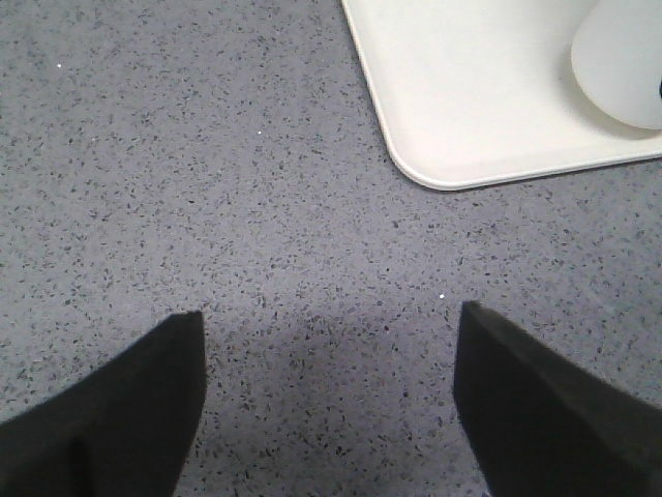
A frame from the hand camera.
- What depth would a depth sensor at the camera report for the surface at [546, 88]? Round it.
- 0.34 metres
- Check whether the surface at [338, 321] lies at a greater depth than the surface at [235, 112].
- no
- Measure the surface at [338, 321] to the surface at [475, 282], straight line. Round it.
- 0.08 metres
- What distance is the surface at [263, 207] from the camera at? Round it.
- 0.28 metres
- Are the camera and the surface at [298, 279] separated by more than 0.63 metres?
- no
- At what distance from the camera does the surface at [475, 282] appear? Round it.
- 0.27 metres
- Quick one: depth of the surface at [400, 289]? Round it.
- 0.27 metres
